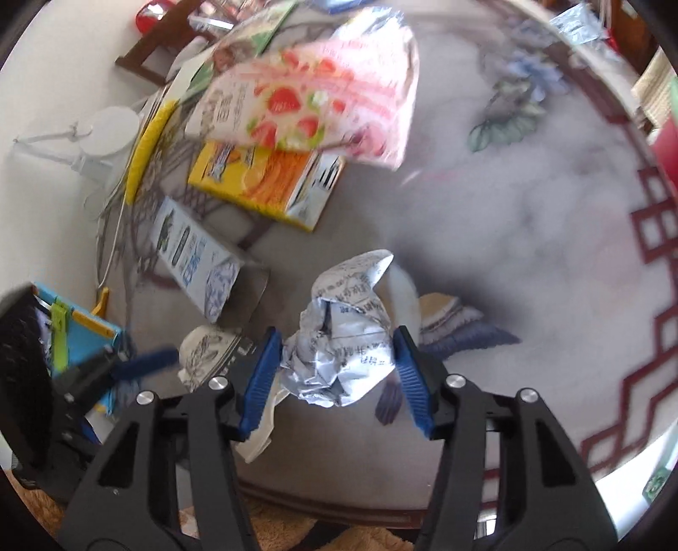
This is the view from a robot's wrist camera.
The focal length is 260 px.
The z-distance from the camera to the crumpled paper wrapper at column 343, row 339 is 107 mm.
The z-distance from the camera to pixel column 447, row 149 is 149 mm.
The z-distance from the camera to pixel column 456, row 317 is 130 mm.
